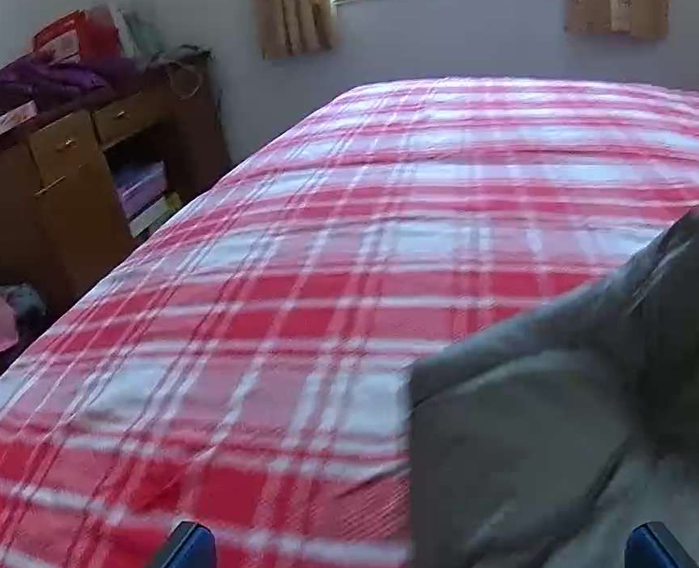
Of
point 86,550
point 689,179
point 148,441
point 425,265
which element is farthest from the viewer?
point 689,179

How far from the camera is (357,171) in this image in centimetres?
53.3

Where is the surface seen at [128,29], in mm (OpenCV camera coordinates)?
(-984, -1154, 1817)

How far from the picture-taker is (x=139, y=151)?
1.822m

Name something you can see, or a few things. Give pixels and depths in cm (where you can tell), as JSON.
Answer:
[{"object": "grey padded jacket", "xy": [694, 472]}, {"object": "brown wooden desk", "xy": [84, 191], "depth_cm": 135.4}]

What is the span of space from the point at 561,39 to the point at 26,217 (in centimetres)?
190.7

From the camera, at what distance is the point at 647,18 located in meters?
1.389

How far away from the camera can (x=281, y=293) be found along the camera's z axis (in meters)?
0.330

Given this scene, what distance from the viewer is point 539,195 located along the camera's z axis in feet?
1.359

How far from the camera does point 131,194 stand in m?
1.620

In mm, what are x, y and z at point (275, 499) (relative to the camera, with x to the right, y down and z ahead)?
(-33, 88, 190)

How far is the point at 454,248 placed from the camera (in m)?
0.343

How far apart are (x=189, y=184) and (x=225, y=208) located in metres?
1.571

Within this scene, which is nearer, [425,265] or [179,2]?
[425,265]

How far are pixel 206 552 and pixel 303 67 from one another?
2.087 metres

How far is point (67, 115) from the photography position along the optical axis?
1.259 metres

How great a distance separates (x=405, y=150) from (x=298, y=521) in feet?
1.633

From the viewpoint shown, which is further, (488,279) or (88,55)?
(88,55)
